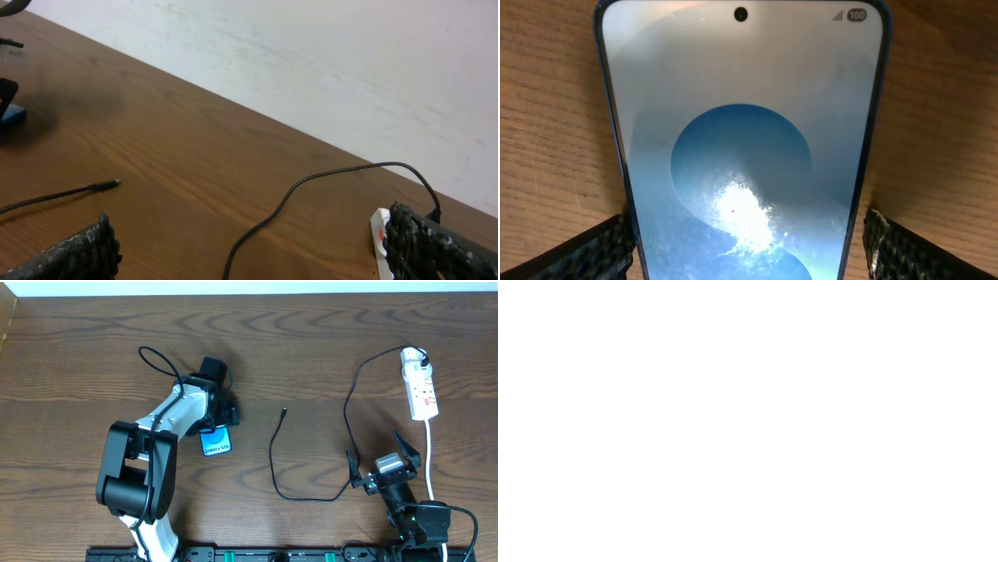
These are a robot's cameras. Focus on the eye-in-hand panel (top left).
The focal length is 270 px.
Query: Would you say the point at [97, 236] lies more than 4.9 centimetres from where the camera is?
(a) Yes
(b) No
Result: a
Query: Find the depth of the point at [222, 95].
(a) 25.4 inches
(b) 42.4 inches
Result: a
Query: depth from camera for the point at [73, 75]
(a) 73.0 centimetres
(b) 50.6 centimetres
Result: b
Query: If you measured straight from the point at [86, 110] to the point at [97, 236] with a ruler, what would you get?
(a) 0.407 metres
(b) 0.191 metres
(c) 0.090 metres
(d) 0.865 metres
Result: a
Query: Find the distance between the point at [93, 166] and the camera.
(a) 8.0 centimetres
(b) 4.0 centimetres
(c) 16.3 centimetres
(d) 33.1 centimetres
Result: d
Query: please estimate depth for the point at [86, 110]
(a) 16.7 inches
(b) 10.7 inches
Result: a
